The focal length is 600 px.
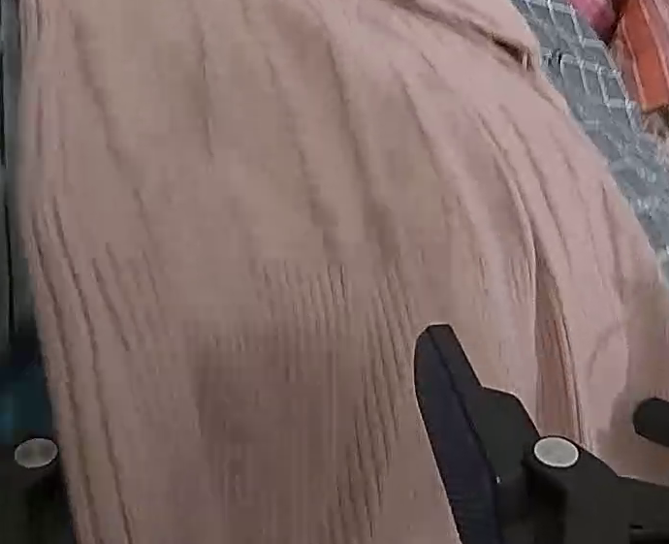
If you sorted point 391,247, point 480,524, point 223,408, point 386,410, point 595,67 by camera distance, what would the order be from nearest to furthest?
point 480,524 < point 223,408 < point 386,410 < point 391,247 < point 595,67

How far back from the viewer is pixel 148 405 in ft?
0.336

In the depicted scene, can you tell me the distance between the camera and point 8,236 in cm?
10.4

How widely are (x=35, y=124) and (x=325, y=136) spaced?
0.086m

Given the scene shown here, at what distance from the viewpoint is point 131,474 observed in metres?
0.096

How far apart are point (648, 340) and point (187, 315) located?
0.746 feet

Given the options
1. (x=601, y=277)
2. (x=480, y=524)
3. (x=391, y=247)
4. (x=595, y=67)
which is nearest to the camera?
(x=480, y=524)

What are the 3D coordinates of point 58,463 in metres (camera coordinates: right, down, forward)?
(-0.044, 0.032, 0.086)

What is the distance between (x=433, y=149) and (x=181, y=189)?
97mm

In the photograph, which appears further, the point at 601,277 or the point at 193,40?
the point at 601,277

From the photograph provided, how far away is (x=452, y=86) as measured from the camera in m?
0.238

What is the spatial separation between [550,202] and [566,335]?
60 mm

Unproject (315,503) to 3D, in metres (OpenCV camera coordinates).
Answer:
(-0.004, 0.051, 0.123)

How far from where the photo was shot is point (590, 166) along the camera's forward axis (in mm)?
291

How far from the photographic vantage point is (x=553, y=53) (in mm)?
523

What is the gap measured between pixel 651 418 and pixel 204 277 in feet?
0.674

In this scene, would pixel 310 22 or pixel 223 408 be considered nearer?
pixel 223 408

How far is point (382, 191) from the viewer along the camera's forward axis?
171mm

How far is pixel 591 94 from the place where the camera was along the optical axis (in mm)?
554

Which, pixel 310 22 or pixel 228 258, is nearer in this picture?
pixel 228 258

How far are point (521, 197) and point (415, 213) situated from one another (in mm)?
62

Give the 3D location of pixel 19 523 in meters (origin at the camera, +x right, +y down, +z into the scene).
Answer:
(-0.042, 0.036, 0.069)

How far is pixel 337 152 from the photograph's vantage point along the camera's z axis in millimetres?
168
